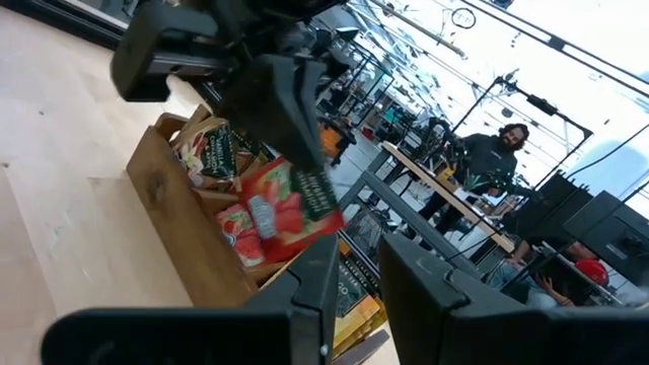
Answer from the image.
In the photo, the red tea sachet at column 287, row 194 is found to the left of the gripper.
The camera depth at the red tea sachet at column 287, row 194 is 23.0 centimetres.
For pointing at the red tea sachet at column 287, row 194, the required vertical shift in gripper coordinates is down.
